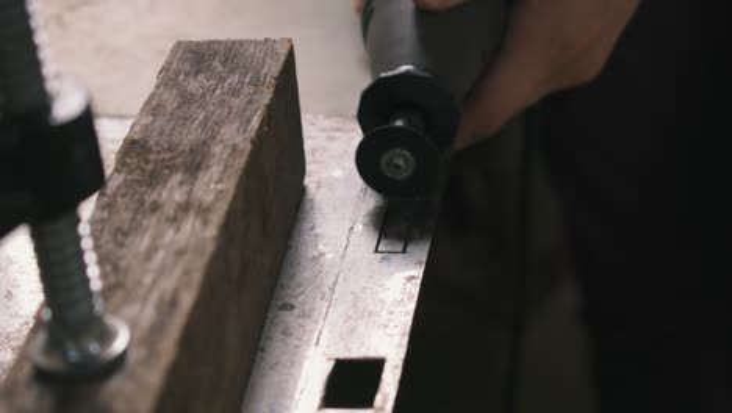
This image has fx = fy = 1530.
(1) The rectangular slot in metal at 394,229 or the screw thread, farther from camera?
A. the rectangular slot in metal
B. the screw thread
Solution: A. the rectangular slot in metal
(2) What distance is there between the rectangular slot in metal at 394,229 and the metal bolt head at 80,349?
A. 24.8 inches
B. 12.9 inches
C. 6.7 inches
Solution: C. 6.7 inches
(3) How far does the metal bolt head at 80,349 lie from the point of view of this shot?
A. 16.0 inches
B. 31.2 inches
Solution: A. 16.0 inches
